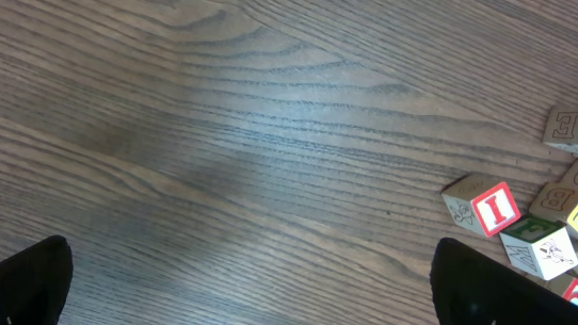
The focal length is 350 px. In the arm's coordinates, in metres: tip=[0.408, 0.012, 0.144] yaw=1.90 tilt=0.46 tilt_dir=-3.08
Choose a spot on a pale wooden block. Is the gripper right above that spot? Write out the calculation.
Pale wooden block: pixel (478, 197)
Spot straight below the gripper: (216, 179)
Error right in the image: about 0.177 m
Error up in the image: about -0.010 m
Image right, in the arm's axes = (cos(yaw), sin(yaw)) = (cos(1.90), sin(1.90)) = (-0.323, 0.946)
Image up, in the arm's axes = (-sin(yaw), cos(yaw)) = (-0.946, -0.323)
Move = error right * image right + error up * image up = 0.177 * (-0.323, 0.946) + (-0.010) * (-0.946, -0.323) = (-0.048, 0.171) m
Target = tip + move = (0.408, 0.012) + (-0.048, 0.171) = (0.360, 0.183) m
Length of the move = sqrt((-0.048)^2 + 0.171^2) = 0.178 m
Lined up (within 0.02 m)? 0.178 >= 0.02, so no
